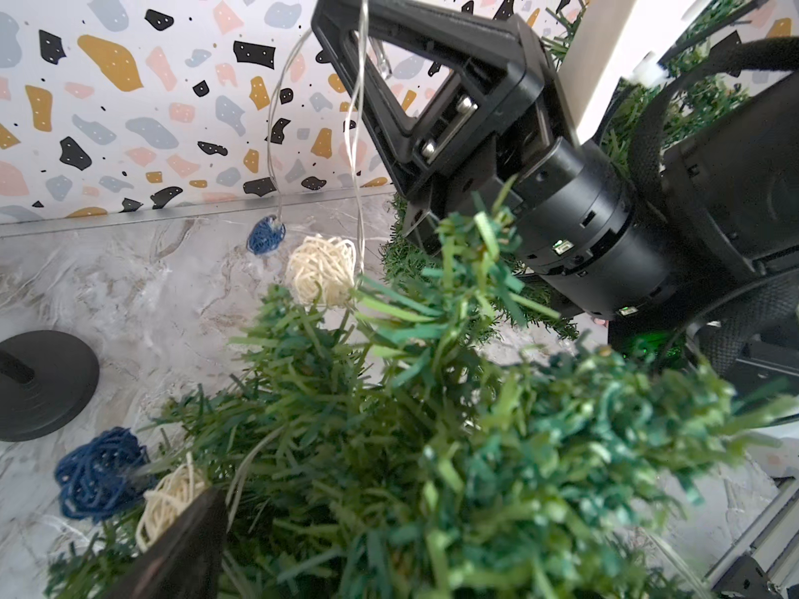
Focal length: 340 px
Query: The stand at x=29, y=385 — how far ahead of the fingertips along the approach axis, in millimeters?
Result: 218mm
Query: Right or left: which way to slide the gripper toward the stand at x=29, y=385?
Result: left
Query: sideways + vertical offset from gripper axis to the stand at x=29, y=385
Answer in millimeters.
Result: 337mm to the left, 133mm down
